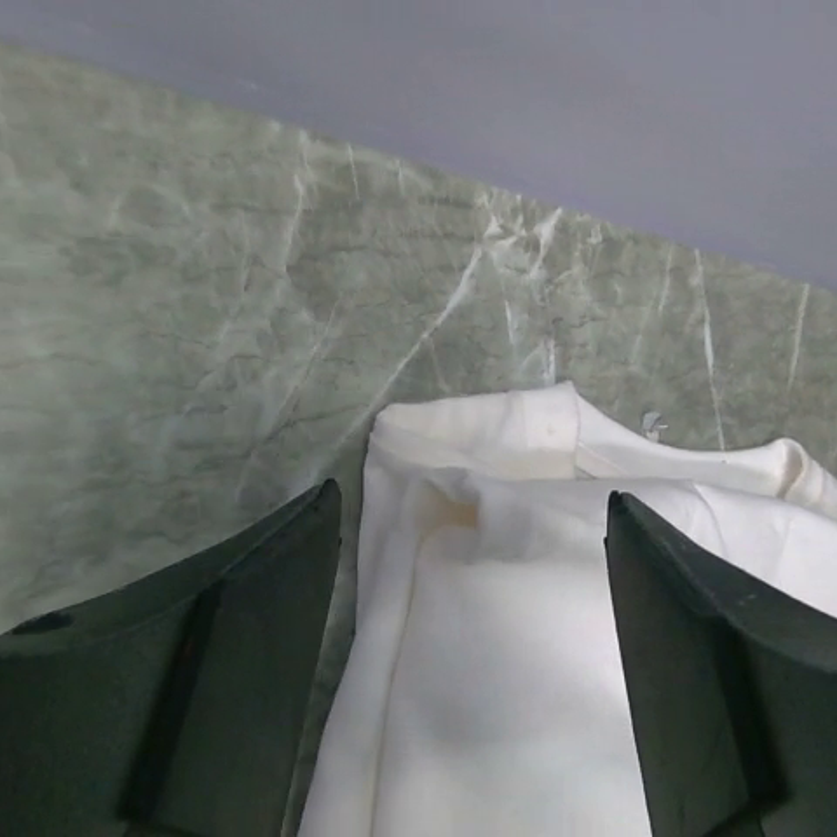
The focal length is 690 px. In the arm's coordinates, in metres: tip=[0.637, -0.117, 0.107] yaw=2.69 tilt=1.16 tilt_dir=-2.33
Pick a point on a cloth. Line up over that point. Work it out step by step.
Cloth: at (480, 715)
Where the gripper would land: (332, 515)
Error right in the image: about 0.041 m
Error up in the image: about -0.060 m
Image right, in the arm's axes = (cos(yaw), sin(yaw)) = (cos(2.69), sin(2.69)) = (-0.900, 0.436)
Image up, in the arm's axes = (-sin(yaw), cos(yaw)) = (-0.436, -0.900)
Move = error right * image right + error up * image up = 0.041 * (-0.900, 0.436) + (-0.060) * (-0.436, -0.900) = (-0.011, 0.072) m
Goal = tip + move = (0.637, -0.117) + (-0.011, 0.072) = (0.626, -0.045) m
Distance to move = sqrt((-0.011)^2 + 0.072^2) = 0.073 m
Lined up to begin with (within 0.02 m)? 0.073 >= 0.02, so no
